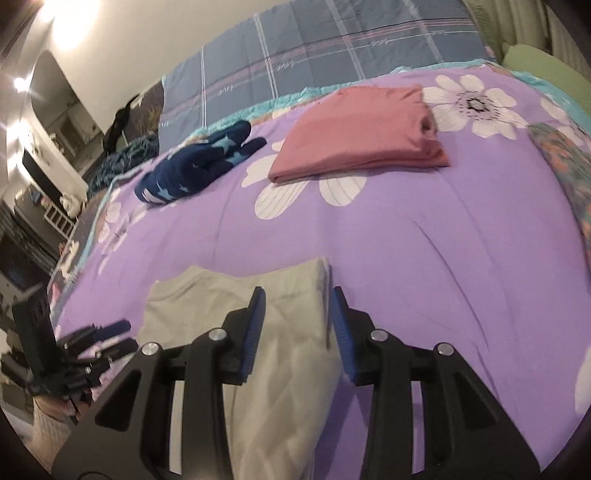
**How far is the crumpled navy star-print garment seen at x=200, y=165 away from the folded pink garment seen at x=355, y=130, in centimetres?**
Approximately 26.2 cm.

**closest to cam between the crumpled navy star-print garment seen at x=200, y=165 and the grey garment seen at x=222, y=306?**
The grey garment is in front.

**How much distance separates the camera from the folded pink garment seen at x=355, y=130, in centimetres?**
It's about 24.9 cm away.

